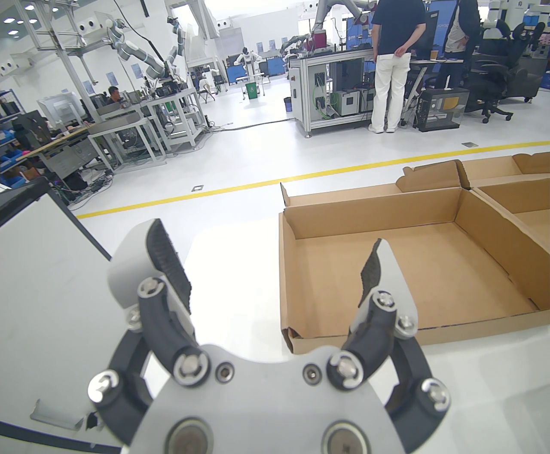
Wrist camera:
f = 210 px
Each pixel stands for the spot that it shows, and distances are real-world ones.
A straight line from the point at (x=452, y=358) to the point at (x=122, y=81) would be 5.8 m long.
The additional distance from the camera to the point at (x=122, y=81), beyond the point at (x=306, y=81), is 1.5 m.
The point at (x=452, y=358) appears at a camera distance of 0.2 m.
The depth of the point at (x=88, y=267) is 0.5 m.
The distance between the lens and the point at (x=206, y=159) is 2.9 m.
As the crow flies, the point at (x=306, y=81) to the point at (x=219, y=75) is 4.7 m.
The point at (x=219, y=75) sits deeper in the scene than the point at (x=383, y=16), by 4.0 m.
